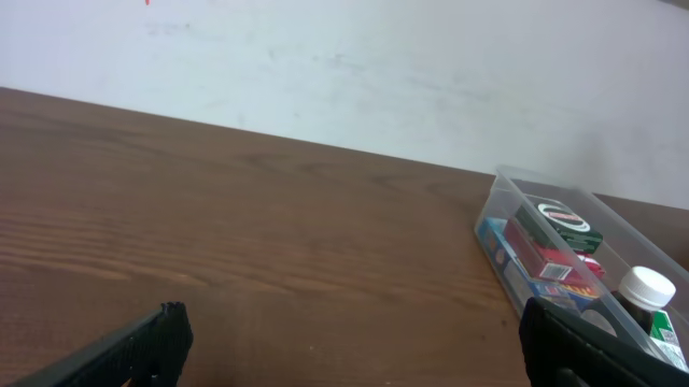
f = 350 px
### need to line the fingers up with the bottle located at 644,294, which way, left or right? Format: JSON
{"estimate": "right"}

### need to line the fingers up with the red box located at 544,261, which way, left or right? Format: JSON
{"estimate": "right"}

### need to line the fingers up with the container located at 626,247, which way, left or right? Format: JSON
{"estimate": "right"}

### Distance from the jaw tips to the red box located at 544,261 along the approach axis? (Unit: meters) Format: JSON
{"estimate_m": 0.227}

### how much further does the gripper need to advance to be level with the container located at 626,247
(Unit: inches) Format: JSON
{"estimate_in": 9.8}

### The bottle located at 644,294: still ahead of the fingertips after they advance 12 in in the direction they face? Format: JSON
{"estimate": false}

